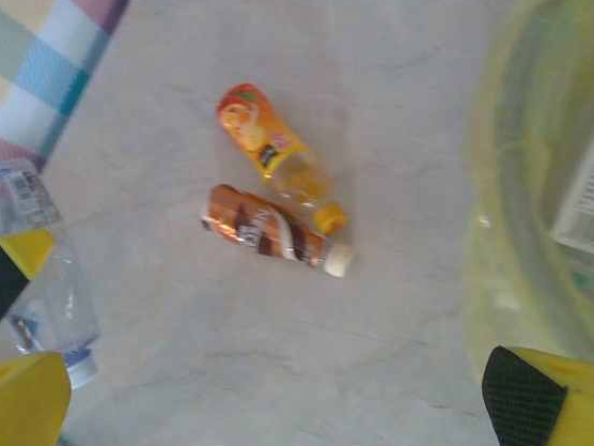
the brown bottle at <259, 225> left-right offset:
14 mm left.
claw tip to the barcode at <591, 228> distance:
180 mm.
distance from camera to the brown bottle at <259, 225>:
424 mm.
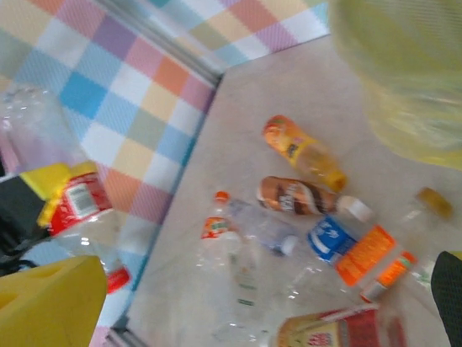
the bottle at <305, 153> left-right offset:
64 mm right.
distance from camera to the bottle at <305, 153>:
531 mm.
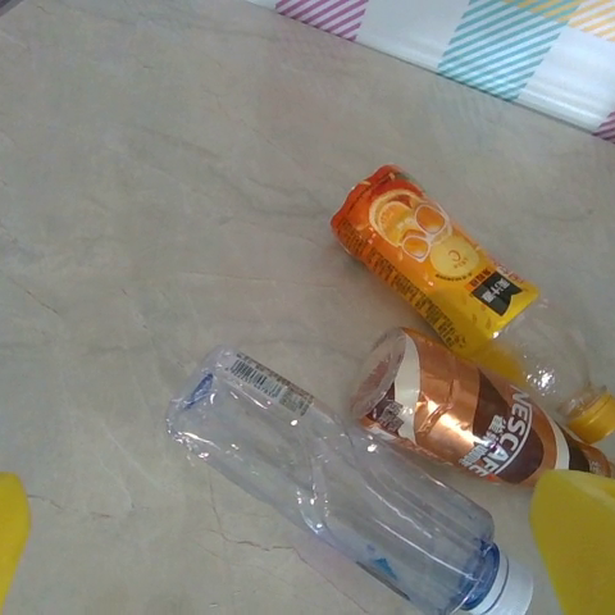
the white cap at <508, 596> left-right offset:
102 mm right.
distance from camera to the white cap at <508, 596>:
218 mm.
